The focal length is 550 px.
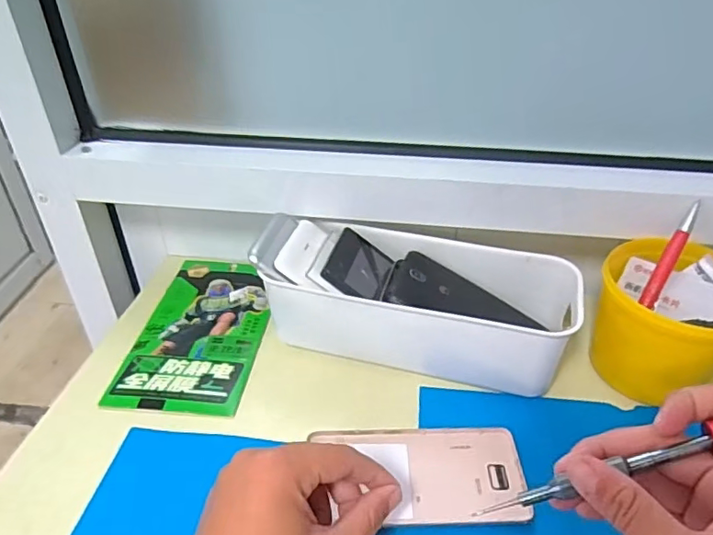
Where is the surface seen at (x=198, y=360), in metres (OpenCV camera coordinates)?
(-0.131, 0.078, 0.458)

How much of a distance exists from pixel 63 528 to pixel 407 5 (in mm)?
1132

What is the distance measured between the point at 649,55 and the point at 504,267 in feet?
2.538

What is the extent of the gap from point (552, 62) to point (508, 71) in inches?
3.41

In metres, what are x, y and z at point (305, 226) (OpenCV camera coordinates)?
(-0.044, -0.035, 0.474)

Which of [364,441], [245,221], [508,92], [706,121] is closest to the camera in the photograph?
[364,441]

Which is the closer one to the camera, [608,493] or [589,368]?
[608,493]

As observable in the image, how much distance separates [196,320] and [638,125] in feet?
3.062

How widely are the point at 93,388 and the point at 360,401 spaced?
21.2cm

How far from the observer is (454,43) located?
1.157 m

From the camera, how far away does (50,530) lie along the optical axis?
34.5cm

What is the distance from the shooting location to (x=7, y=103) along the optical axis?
45.9cm

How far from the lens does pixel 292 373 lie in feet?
1.472

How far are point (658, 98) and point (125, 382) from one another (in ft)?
3.335

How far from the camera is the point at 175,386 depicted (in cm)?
43.4

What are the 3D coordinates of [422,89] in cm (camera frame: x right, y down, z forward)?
(14.5, -38.9, 120.1)

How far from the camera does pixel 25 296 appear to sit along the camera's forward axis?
1.655 metres

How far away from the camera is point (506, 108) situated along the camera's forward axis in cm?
114.9

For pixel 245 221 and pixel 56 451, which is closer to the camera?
pixel 56 451

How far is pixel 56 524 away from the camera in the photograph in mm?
348

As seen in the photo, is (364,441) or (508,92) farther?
(508,92)

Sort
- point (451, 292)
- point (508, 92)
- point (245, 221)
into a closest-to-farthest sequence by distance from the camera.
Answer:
point (451, 292)
point (245, 221)
point (508, 92)

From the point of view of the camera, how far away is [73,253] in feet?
1.808
